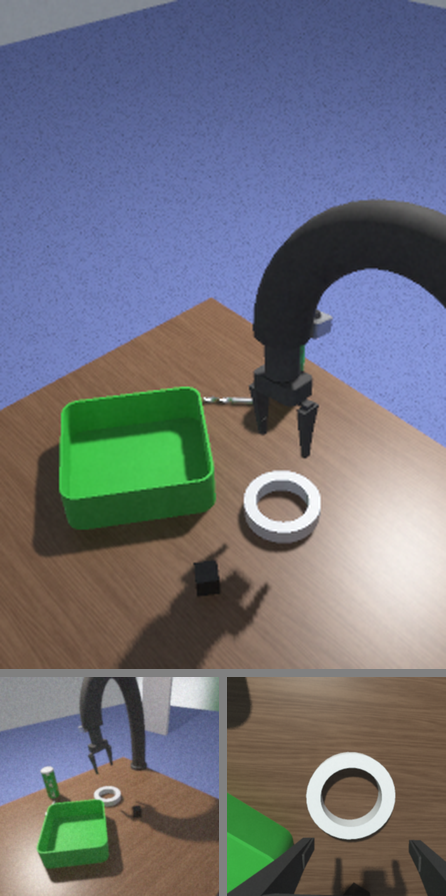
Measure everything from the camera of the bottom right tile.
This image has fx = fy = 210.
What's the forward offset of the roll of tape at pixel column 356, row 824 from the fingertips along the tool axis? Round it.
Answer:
about 12 centimeters
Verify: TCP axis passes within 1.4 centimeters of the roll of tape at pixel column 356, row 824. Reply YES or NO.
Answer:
NO
